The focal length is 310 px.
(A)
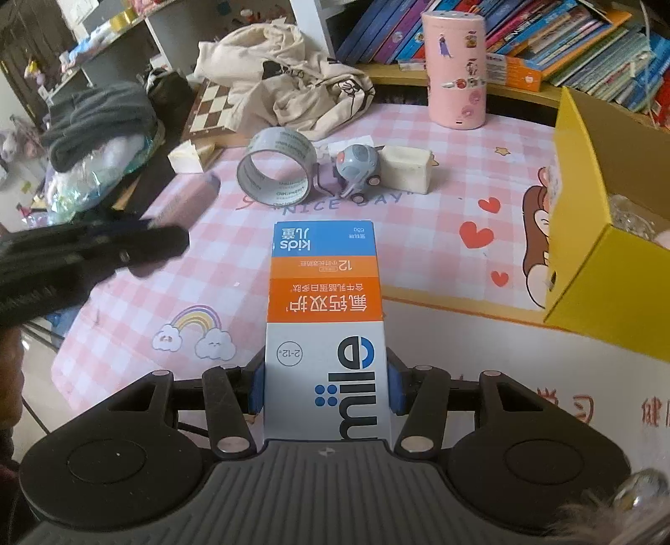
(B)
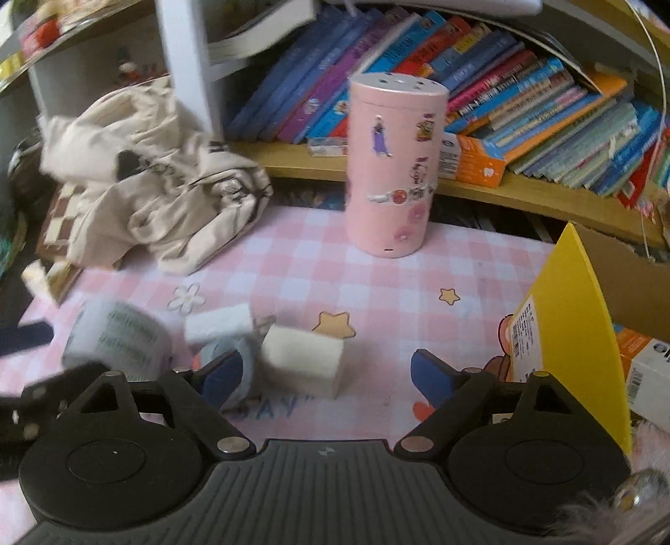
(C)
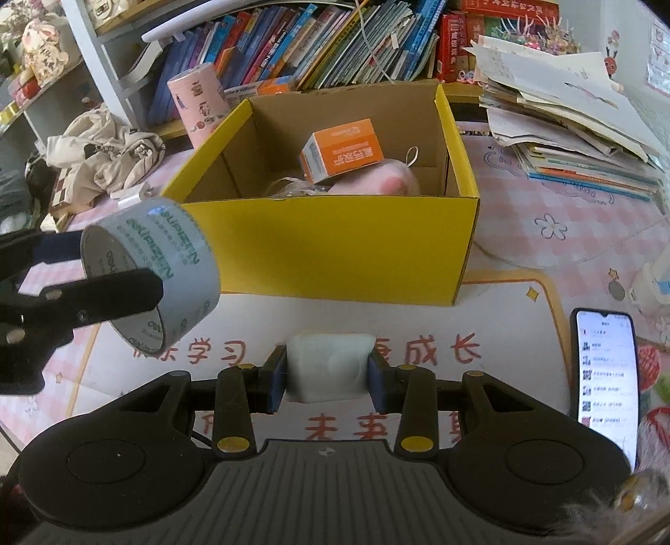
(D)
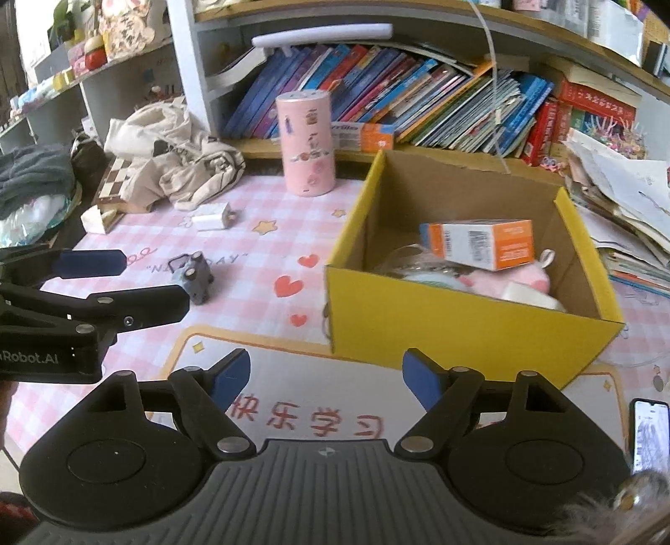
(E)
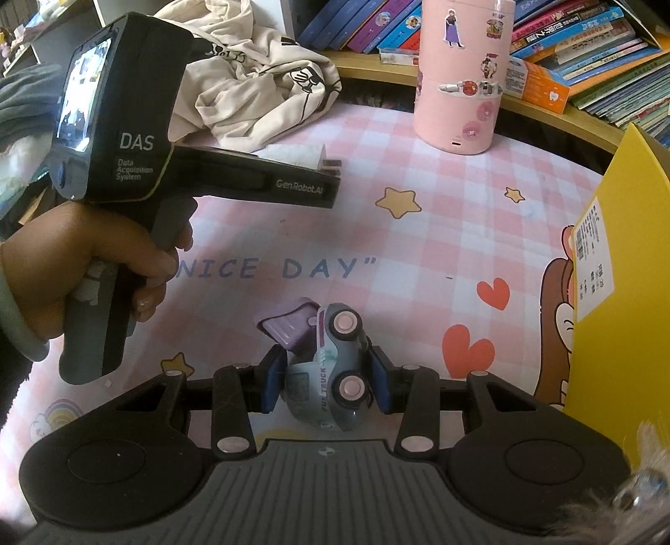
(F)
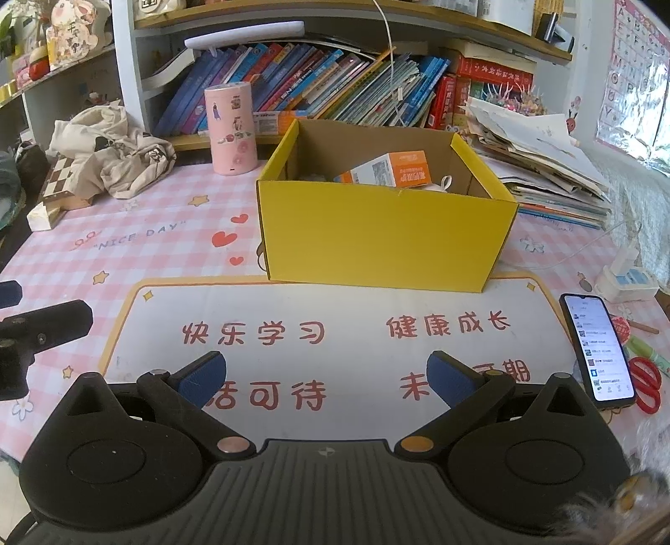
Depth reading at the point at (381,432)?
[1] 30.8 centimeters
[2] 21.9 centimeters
[2]
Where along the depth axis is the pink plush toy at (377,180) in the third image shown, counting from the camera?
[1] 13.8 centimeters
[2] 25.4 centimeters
[2]
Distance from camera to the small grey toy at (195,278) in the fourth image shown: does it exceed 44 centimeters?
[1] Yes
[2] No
[2]
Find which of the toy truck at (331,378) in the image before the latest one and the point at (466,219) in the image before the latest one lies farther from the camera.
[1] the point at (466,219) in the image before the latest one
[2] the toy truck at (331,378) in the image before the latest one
[1]
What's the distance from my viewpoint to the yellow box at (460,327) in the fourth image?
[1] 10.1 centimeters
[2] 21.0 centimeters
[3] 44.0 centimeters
[2]
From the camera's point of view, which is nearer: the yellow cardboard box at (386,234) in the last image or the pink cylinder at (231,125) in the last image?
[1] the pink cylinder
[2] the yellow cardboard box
[2]
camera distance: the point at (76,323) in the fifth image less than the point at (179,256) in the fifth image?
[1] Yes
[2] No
[1]
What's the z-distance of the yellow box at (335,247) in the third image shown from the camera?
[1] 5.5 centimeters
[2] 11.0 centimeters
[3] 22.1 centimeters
[3]
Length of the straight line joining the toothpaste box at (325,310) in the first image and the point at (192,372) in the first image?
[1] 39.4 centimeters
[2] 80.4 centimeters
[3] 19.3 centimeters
[3]
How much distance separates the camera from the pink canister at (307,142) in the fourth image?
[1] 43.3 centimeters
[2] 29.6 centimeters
[1]
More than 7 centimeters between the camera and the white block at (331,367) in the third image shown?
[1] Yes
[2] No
[1]
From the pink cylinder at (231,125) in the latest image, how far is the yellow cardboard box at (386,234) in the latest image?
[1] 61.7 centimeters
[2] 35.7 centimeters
[2]
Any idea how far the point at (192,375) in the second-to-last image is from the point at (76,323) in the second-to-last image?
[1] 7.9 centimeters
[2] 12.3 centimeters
[1]
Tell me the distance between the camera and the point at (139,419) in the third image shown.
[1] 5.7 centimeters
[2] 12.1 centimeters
[1]
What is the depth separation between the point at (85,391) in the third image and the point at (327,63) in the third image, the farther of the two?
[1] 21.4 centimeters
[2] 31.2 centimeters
[1]
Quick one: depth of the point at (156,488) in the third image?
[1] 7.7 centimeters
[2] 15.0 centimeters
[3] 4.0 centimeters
[3]
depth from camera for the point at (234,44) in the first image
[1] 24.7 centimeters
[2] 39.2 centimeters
[2]
